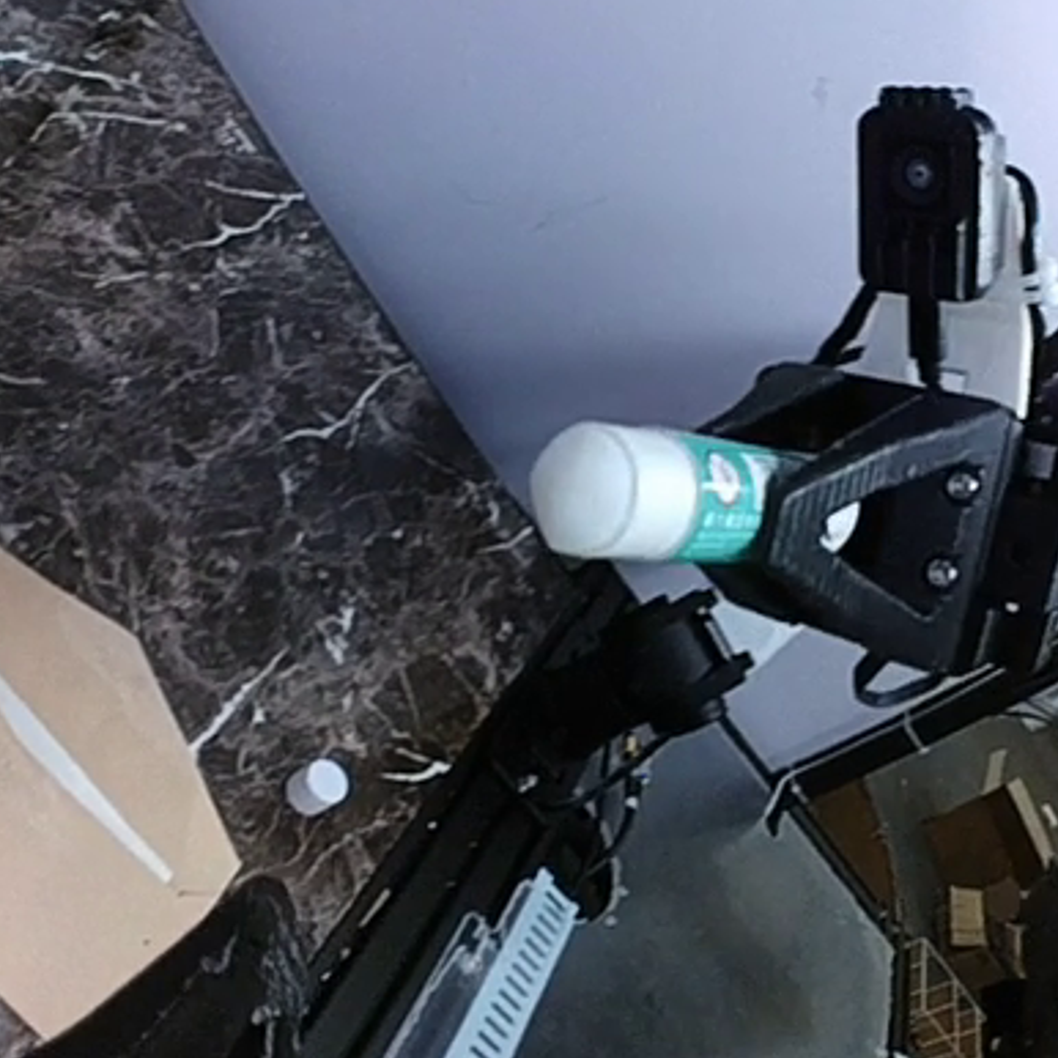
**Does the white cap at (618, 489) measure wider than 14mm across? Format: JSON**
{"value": true}

